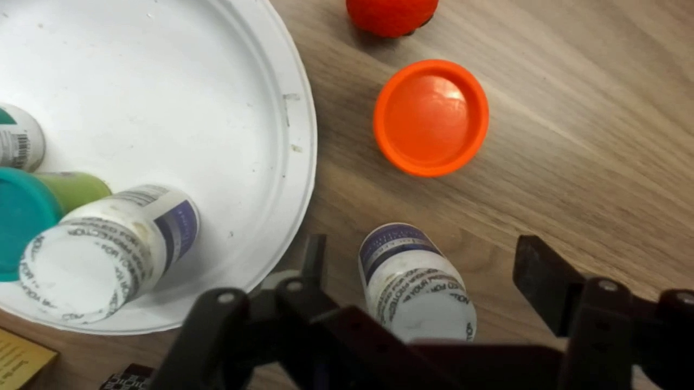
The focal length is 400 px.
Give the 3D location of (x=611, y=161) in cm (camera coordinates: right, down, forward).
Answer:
(15.9, -2.2, 24.1)

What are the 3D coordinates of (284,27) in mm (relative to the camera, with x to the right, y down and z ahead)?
(-32, -85, 198)

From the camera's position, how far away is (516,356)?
0.09m

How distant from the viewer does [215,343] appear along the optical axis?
3.62 inches

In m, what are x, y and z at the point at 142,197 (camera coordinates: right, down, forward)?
(-0.098, 0.000, 0.189)

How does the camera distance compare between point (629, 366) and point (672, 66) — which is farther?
point (672, 66)

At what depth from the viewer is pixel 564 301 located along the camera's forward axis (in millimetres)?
127

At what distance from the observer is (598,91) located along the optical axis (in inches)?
9.16

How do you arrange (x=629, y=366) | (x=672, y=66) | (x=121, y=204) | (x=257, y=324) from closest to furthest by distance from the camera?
1. (x=629, y=366)
2. (x=257, y=324)
3. (x=121, y=204)
4. (x=672, y=66)

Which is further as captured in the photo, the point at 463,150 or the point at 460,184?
the point at 460,184

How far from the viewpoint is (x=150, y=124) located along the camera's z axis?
8.72 inches

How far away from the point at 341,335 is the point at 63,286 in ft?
0.40

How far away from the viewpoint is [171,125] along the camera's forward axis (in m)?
0.22

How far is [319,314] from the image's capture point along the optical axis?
3.89 inches

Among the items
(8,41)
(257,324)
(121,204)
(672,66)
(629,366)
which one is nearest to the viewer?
(629,366)

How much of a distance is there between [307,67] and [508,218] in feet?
0.49

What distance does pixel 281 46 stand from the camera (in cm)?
19.9

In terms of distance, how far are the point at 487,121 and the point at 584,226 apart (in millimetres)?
123

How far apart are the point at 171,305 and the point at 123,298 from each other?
0.08 meters

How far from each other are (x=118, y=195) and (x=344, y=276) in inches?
5.13

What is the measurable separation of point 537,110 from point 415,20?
95mm

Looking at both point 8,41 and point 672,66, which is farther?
point 672,66

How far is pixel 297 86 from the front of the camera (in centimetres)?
20.3
